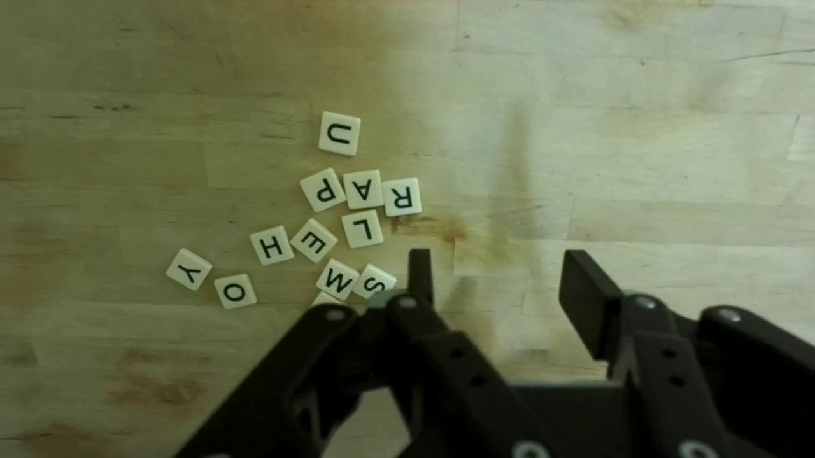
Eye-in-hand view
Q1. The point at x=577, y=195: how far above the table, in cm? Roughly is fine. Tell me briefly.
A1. Relative to the table, the height of the point at x=577, y=195 is 0 cm.

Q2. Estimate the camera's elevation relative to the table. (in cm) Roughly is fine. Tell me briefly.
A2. The camera is 24 cm above the table.

